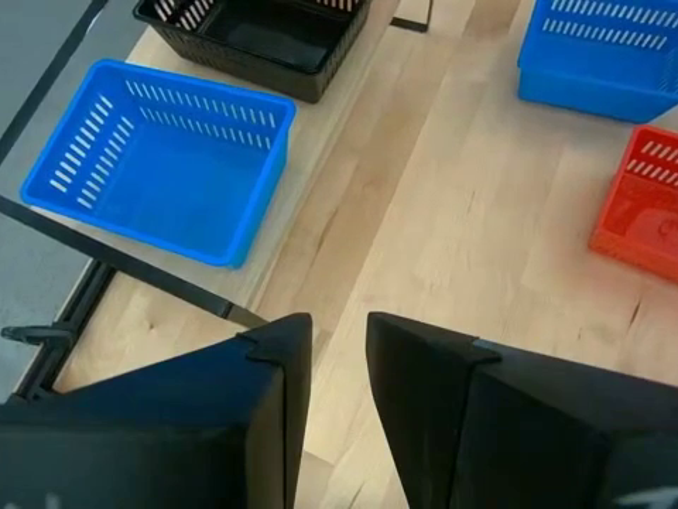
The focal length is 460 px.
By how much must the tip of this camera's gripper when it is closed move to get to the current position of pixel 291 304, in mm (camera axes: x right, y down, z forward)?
(-47, 28, 333)

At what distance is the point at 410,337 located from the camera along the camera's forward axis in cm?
8.4

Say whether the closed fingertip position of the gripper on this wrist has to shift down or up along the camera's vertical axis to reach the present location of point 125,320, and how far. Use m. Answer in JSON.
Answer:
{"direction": "down", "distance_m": 0.046}

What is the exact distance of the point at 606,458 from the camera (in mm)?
41

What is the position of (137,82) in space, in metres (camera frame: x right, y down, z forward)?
(-0.136, -0.116, 0.298)

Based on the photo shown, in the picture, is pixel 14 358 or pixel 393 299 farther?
pixel 14 358

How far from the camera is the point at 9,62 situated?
141.1cm

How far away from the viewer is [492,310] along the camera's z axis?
43.1 centimetres

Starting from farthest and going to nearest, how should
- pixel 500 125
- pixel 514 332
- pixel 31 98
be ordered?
pixel 31 98
pixel 500 125
pixel 514 332

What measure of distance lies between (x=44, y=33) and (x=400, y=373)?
72.89 inches

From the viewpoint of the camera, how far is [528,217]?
1.502 ft

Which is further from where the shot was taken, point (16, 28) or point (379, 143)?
point (16, 28)

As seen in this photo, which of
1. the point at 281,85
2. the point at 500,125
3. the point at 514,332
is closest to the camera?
the point at 281,85

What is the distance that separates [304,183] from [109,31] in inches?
58.17

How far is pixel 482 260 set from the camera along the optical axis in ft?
1.47

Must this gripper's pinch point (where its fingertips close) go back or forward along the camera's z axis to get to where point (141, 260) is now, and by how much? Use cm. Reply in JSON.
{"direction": "forward", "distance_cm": 17.2}

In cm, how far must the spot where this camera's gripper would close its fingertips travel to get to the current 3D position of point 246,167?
23.5

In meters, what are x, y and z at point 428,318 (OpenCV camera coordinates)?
(0.082, 0.059, 0.431)

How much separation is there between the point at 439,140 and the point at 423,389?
447 mm

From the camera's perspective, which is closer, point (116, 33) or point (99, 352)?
point (99, 352)

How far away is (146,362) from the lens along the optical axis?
16.91 inches

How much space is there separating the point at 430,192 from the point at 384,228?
0.194ft

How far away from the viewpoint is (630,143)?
42.2 centimetres

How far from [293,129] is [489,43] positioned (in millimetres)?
311

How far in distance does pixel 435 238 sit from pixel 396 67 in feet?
0.68

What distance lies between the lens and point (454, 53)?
1.721 ft

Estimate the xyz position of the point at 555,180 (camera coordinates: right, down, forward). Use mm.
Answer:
(211, -73, 468)
